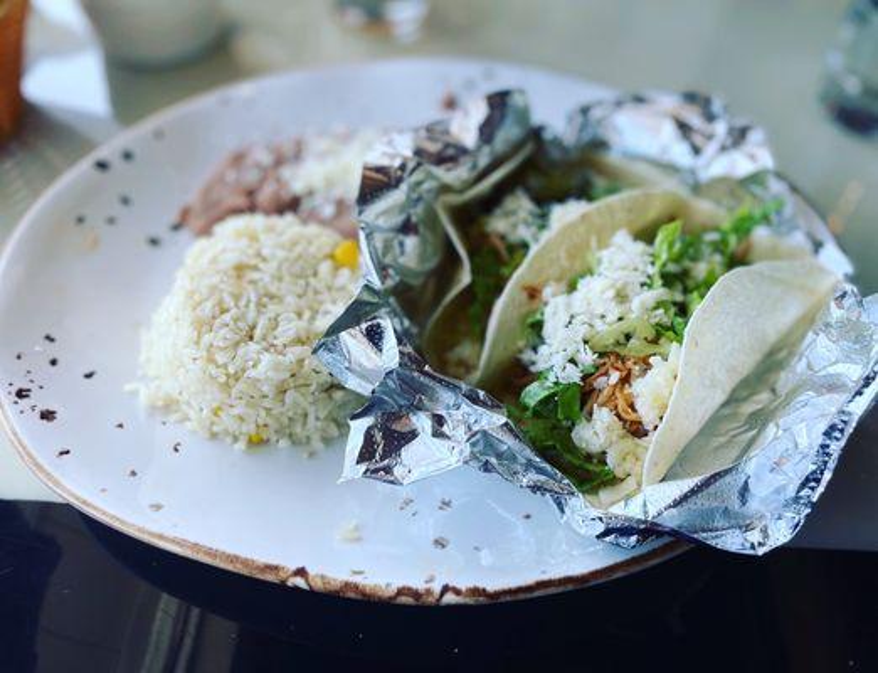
Q1. How far from the camera would you say the crumbled white cheese at 596,308 is (cm)?
A1. 46.7 centimeters.

Q2. How far from the camera would you say the white rice at 251,335 is (cm)?
A2. 47.3 centimeters.

Q3. What's the depth of the taco filling at 618,349 in this frame (cm)?
A3. 46.4 centimeters.

